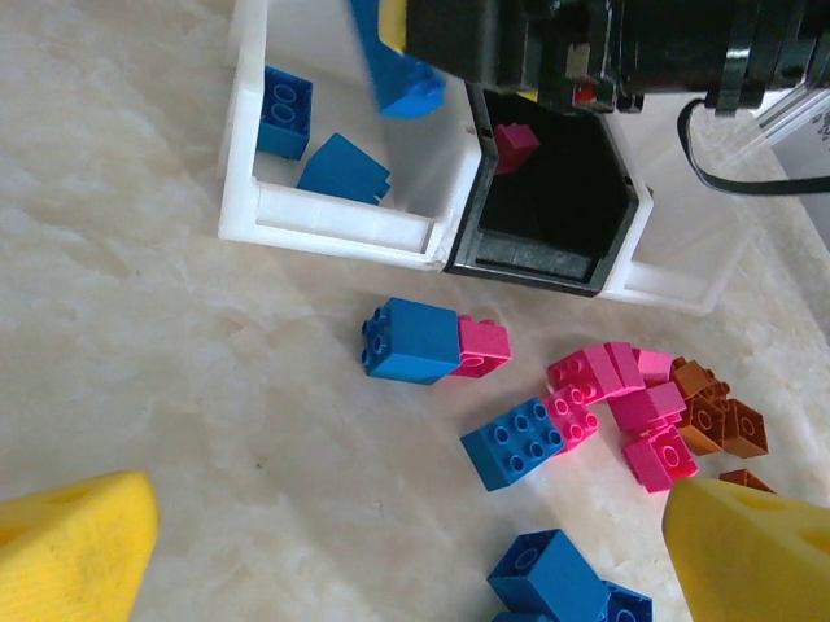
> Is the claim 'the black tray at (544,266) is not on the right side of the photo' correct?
No.
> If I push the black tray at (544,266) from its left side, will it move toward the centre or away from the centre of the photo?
Away from the centre.
